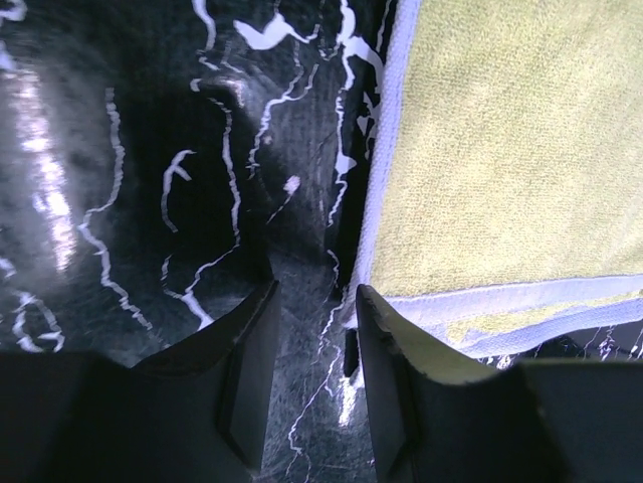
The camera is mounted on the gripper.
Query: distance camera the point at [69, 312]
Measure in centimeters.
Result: That's 12.9 centimeters.
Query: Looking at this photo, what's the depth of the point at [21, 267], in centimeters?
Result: About 11.7 centimeters.
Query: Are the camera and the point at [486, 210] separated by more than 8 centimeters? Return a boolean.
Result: true
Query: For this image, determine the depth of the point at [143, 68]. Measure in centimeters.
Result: The depth is 10.7 centimeters.
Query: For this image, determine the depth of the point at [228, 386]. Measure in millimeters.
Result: About 73 millimeters.
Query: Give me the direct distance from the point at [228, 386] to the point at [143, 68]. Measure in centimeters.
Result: approx 8.8 centimeters
